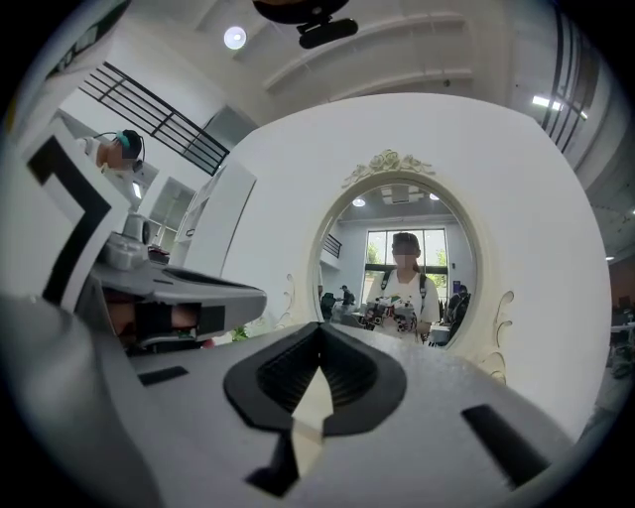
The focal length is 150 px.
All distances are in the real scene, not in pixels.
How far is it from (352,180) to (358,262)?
0.281 metres

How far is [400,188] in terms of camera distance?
424 mm

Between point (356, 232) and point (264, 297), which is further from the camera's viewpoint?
point (356, 232)

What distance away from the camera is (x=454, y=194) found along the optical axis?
0.292 metres

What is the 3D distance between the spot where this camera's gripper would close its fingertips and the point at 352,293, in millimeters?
327

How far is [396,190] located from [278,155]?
0.889m

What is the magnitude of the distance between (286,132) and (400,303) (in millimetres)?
1432

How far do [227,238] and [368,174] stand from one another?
91.8 centimetres

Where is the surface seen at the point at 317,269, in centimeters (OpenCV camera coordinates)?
(-1.0, 6.2, 47.8)

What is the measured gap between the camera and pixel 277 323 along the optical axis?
18.25 inches

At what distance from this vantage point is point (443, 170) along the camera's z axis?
0.326 m

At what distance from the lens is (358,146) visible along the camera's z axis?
539mm

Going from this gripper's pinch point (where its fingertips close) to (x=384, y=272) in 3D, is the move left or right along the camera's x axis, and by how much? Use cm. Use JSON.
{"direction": "right", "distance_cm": 18.0}

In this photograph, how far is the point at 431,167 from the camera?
0.342 m

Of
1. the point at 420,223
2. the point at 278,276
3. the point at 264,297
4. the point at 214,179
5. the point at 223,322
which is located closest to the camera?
the point at 223,322

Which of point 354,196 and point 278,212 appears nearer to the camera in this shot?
point 354,196

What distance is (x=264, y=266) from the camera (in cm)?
60.2

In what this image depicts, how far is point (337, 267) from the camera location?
1.500 feet

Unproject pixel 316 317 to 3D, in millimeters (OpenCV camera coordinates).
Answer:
(-15, 202, 418)

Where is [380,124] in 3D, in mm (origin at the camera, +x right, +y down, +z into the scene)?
(273, -577, 533)

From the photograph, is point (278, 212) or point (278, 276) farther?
point (278, 212)

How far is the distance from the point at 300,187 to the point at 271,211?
0.633 ft

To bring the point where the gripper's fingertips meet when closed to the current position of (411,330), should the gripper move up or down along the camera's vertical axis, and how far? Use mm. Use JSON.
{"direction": "down", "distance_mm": 139}

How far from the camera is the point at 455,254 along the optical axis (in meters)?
0.293

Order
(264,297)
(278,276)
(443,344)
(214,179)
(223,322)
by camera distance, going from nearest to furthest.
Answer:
(223,322), (264,297), (443,344), (278,276), (214,179)

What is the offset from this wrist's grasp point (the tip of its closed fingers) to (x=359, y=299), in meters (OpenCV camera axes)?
(0.114, 0.083, 0.288)

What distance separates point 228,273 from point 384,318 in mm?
827
